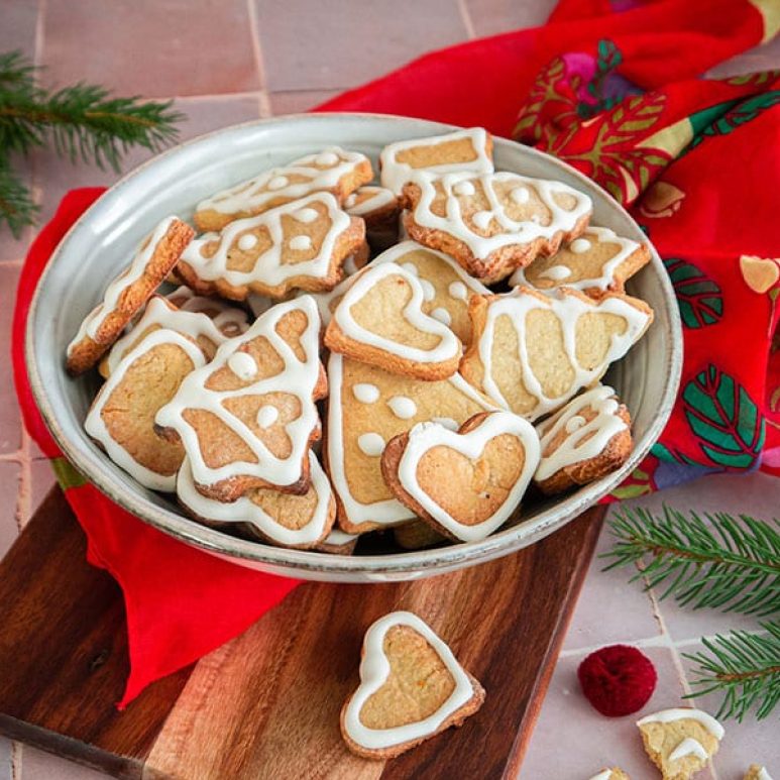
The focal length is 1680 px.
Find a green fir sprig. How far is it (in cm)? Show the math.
Location: (701, 558)
Edges: (613, 532), (778, 578)
Size in the image = √((778 − 613)² + (578 − 532)²) = 171 px
True size ≈ 7.0 cm
Distance from the camera = focal length × true size / size in the image = 1680 × 7.0 / 171 = 68.8 cm
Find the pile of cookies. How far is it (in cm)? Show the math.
Location: (369, 350)
Edges: (71, 370), (652, 314)
Size in the image = √((652 − 71)² + (370 − 314)²) = 584 px
True size ≈ 22.1 cm
Distance from the camera = focal length × true size / size in the image = 1680 × 22.1 / 584 = 63.6 cm
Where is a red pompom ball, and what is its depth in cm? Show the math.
Location: (618, 680)
Edges: (577, 676), (655, 683)
Size in the image = √((655 − 577)² + (683 − 676)²) = 78 px
True size ≈ 3.1 cm
Distance from the camera = focal length × true size / size in the image = 1680 × 3.1 / 78 = 66.8 cm
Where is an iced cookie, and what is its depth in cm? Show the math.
Location: (253, 407)
Edges: (207, 495), (310, 298)
Size in the image = √((310 − 207)² + (495 − 298)²) = 222 px
True size ≈ 8.1 cm
Distance from the camera = focal length × true size / size in the image = 1680 × 8.1 / 222 = 61.3 cm
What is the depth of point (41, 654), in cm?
64.3
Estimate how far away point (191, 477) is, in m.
0.607
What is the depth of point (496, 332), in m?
0.635
